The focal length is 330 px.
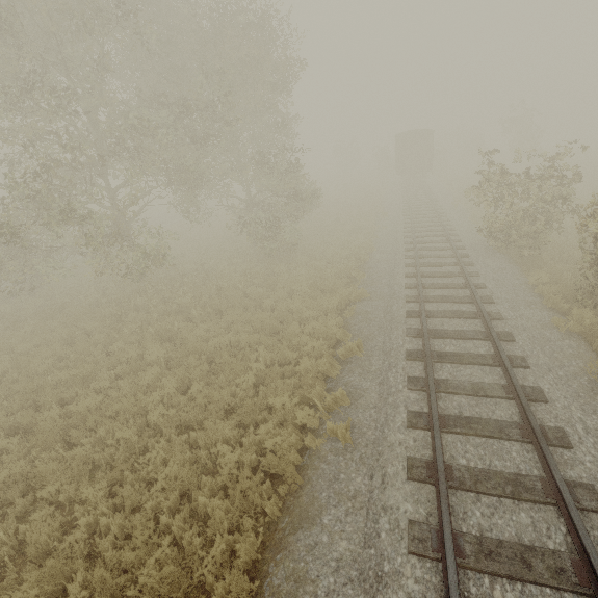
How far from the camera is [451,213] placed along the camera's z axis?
20.7m

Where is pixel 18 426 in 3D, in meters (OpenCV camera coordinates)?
(-6.98, 3.16, 8.28)

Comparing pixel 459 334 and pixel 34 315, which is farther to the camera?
pixel 34 315

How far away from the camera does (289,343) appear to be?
9.70 metres

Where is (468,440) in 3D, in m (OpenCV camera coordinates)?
(2.89, 2.40, 5.80)

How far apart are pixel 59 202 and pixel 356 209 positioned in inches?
809

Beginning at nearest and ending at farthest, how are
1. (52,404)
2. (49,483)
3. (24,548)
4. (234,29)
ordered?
(24,548) < (49,483) < (52,404) < (234,29)

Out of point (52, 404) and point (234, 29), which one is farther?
point (234, 29)

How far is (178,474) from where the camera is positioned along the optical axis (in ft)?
20.6

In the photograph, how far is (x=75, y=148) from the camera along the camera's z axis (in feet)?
35.7

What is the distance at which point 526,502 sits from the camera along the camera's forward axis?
4792 millimetres

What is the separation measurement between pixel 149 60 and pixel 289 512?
17759mm

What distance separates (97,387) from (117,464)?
3.06m

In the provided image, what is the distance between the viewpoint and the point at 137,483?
6160 mm

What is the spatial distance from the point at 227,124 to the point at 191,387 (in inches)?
409

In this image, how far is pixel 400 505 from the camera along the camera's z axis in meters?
4.94

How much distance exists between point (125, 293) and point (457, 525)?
14.6m

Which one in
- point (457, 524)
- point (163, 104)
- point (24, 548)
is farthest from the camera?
point (163, 104)

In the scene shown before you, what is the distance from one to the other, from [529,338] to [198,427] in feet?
27.0

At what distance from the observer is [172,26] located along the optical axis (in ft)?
44.2

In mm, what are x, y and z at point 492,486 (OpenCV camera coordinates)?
(2821, 2722, 4998)

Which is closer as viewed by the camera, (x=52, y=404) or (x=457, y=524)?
(x=457, y=524)

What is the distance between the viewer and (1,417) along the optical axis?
8071mm
